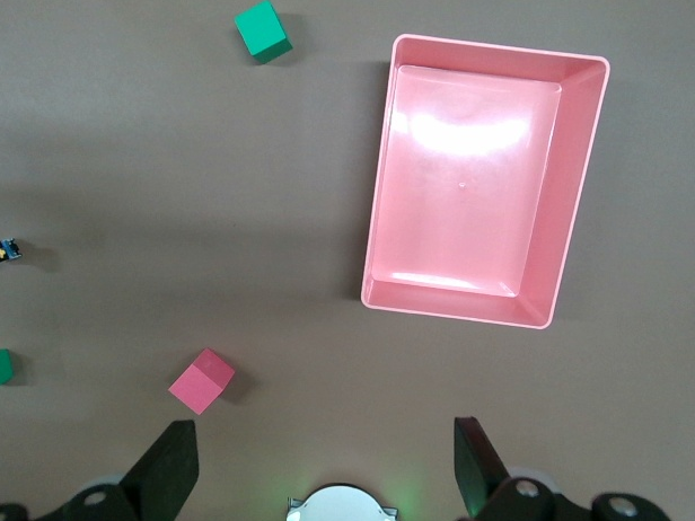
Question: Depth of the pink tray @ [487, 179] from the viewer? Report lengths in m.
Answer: 0.601 m

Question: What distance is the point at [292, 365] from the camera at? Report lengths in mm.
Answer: 685 mm

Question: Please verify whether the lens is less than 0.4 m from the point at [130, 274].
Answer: no

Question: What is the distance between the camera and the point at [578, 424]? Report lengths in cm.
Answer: 67.4 cm

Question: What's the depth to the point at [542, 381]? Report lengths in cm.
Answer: 66.2 cm

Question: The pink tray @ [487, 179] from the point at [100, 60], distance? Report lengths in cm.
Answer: 55.6 cm

